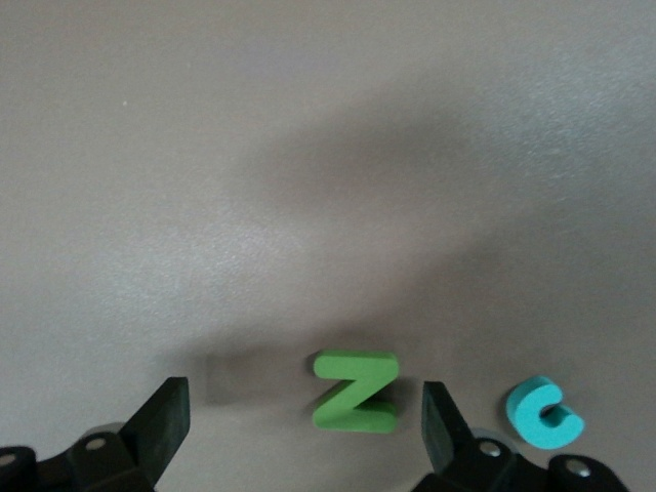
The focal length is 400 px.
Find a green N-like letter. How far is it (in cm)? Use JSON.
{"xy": [344, 409], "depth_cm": 15.0}
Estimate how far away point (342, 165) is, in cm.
14.8
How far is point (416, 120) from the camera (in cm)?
14.5
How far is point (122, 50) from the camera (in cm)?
14.7
